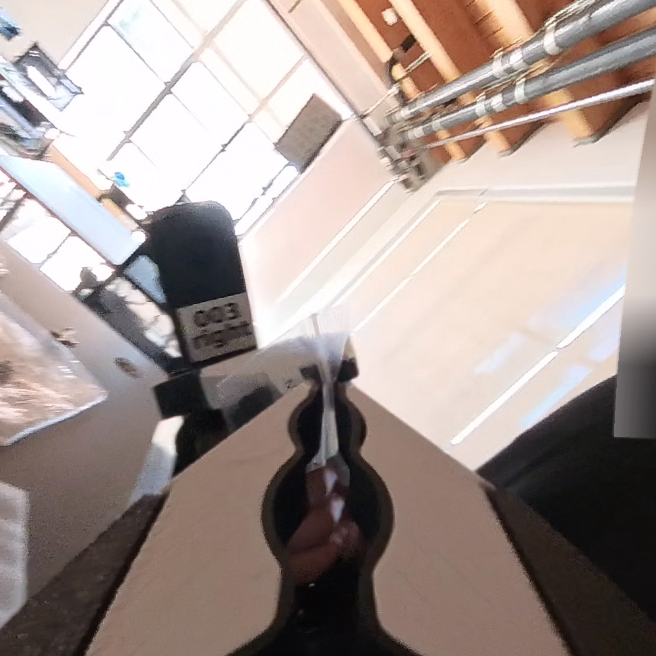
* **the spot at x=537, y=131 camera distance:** 4.8 m.
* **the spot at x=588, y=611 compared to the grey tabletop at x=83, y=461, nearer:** The spot at x=588, y=611.
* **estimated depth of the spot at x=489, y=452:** 2.4 m.
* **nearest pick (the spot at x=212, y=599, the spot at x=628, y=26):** The spot at x=212, y=599.
